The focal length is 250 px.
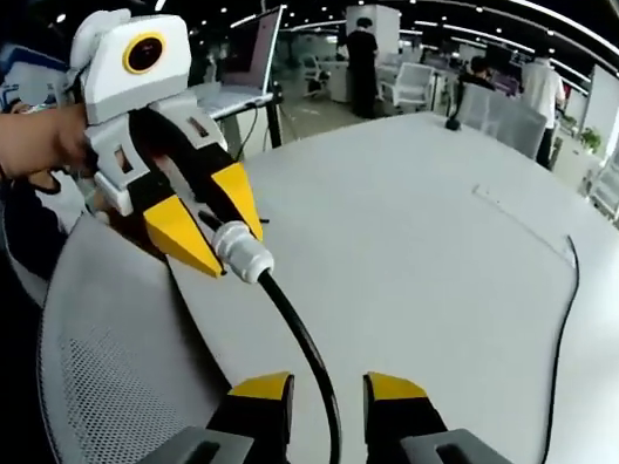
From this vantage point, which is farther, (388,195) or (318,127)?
(318,127)

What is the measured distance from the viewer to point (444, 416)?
0.17 m

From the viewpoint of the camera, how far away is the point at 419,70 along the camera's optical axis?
2110 millimetres

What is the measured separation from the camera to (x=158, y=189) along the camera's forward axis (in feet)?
0.40

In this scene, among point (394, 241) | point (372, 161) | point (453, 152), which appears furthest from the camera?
point (453, 152)

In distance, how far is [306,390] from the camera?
0.688ft

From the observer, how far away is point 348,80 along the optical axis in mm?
3352

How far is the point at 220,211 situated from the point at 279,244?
225mm

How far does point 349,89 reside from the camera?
3448 millimetres

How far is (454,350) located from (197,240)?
0.28 meters

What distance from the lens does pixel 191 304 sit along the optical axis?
11.47 inches

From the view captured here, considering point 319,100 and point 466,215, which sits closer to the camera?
point 466,215

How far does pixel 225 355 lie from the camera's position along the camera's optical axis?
240 mm

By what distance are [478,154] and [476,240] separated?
1.559 feet

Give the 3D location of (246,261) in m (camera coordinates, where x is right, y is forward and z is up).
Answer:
(-0.028, 0.109, -0.013)

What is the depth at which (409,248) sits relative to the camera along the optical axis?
0.35 meters

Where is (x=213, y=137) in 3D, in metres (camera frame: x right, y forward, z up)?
(-0.064, 0.151, 0.064)

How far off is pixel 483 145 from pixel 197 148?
3.095ft

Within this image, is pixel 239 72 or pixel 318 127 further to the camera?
pixel 318 127

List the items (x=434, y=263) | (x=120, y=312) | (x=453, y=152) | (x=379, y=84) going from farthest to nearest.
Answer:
(x=379, y=84), (x=453, y=152), (x=434, y=263), (x=120, y=312)

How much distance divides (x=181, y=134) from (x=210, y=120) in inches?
1.02

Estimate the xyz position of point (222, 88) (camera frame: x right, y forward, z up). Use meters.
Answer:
(-0.288, 0.686, 0.478)

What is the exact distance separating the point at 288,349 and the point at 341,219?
0.744ft
